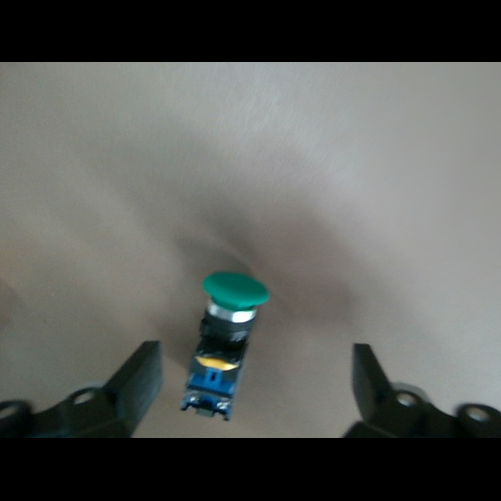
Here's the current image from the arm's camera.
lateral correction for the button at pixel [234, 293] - left
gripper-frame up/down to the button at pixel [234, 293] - up by 1.9 cm
